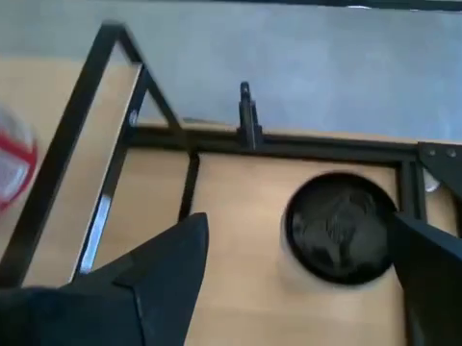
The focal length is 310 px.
Question: If I put my fingers on the left side of the red Coca-Cola can located at [0, 148], from the camera's view, are they between the red Coca-Cola can located at [0, 148] and the black metal frame rail located at [407, 158]?
Answer: no

Question: Suppose a calibration error shifted a marker from the red Coca-Cola can located at [0, 148] to the black metal frame rail located at [407, 158]. In which direction is the shift, left or right?
Answer: right

Question: If the camera rolled a full turn around its lens axis, which side of the image would the metal bracket located at [451, 160] be on, left or right?
Answer: right

